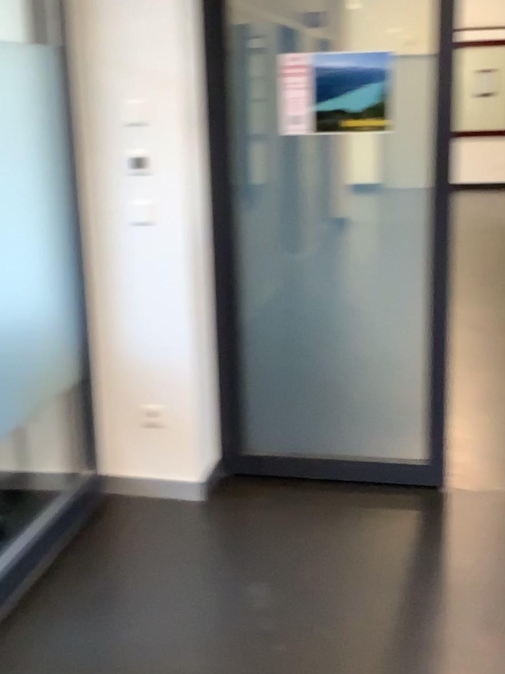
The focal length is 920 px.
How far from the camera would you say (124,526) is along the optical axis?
3.47 metres

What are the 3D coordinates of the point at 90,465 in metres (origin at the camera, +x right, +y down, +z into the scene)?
(-0.66, 0.52, 3.75)

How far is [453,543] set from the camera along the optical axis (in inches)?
127

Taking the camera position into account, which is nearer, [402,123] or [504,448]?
[402,123]

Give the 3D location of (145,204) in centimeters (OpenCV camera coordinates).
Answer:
(-41, -50, 348)

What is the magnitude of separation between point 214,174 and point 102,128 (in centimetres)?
47

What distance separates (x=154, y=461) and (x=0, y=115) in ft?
4.93

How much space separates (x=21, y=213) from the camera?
3163 mm

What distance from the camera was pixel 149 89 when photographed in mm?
3386

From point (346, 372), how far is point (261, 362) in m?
0.35

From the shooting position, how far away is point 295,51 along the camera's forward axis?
11.3 feet

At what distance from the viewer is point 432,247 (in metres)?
3.45

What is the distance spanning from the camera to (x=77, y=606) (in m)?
2.91

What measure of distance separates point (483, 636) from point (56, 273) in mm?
1987

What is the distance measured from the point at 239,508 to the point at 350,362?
735 mm

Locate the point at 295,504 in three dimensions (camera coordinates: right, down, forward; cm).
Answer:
(17, 65, 362)

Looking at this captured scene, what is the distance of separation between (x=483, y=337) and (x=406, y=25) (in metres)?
1.22

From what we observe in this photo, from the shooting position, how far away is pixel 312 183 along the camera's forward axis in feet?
11.6

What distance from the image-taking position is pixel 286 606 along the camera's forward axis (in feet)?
9.45
